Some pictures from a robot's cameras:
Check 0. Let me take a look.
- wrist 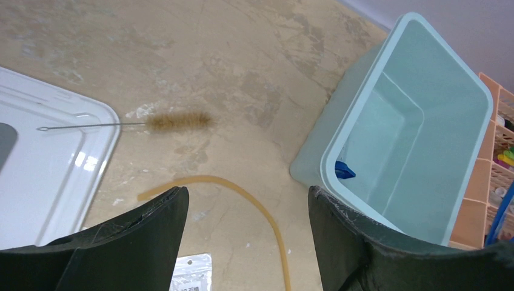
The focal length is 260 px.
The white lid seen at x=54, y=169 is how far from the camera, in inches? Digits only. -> 12.1
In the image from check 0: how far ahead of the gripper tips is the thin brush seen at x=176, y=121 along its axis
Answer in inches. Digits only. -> 7.8
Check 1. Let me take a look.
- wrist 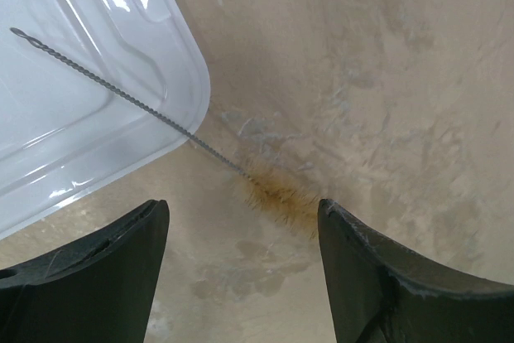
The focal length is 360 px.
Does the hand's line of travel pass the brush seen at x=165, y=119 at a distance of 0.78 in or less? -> no
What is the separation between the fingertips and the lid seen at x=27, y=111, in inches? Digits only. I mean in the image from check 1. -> 3.9
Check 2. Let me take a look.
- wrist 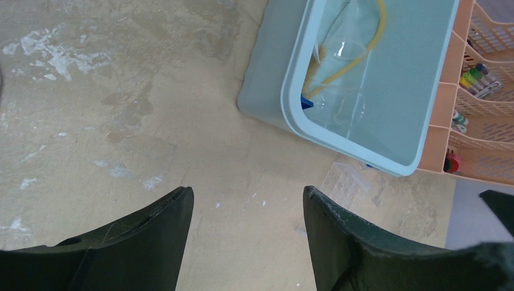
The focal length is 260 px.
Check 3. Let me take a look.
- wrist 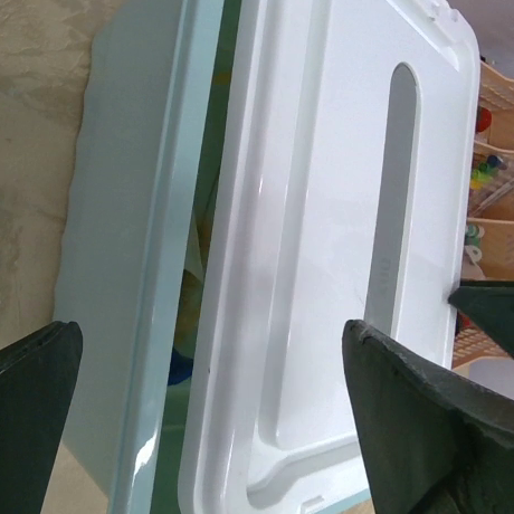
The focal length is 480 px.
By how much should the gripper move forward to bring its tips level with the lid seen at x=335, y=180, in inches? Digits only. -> 3.2
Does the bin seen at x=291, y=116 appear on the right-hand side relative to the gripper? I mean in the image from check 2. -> yes
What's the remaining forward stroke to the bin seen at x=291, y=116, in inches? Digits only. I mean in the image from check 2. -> 3.0
